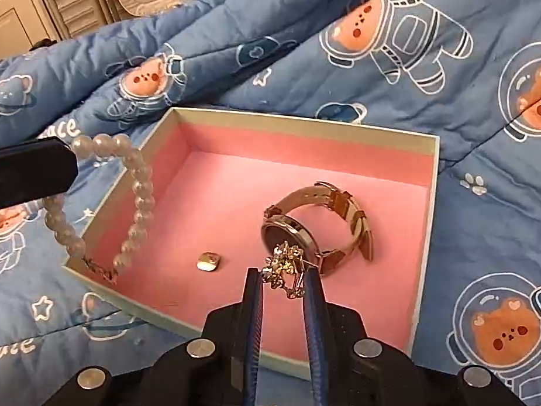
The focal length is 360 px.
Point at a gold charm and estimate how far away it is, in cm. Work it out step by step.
Pixel: (286, 261)
Edges: (280, 288), (296, 246)
Apparent span = √((296 - 280)² + (288 - 246)²) = 45 px
Physical span ≈ 1.7 cm
Distance from the camera = focal length × physical span / apparent span = 360 × 1.7 / 45 = 13.6 cm
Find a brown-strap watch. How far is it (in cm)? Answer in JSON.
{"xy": [279, 229], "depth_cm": 20.1}
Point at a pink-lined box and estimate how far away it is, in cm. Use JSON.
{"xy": [221, 165], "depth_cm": 28.8}
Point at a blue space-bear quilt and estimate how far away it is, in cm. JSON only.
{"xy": [493, 4], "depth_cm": 18.1}
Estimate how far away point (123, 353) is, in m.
0.19
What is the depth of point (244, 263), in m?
0.23
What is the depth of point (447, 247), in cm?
20.8
